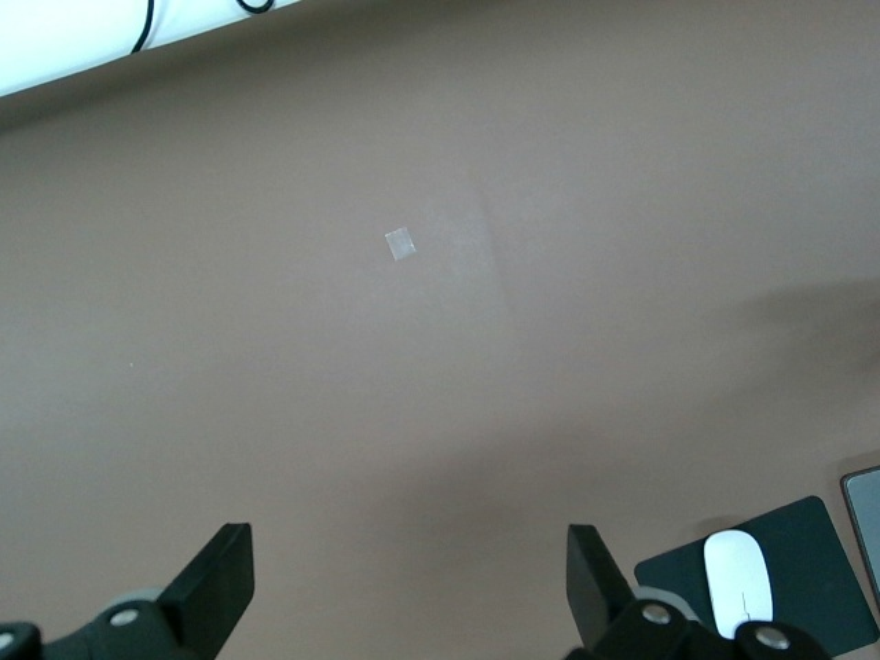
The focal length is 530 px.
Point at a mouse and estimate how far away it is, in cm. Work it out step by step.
Location: (737, 576)
Endpoints: (708, 588), (767, 576)
Size in the image = √((767 − 708)² + (588 − 576)²) = 60 px
Real size ≈ 6.0 cm
Distance = focal length × real size / size in the image = 530 × 6.0 / 60 = 53.0 cm
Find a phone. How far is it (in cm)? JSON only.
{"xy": [860, 487], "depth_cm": 53.5}
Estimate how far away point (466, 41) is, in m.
0.557
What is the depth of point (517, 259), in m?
0.558
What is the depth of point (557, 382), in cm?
55.8
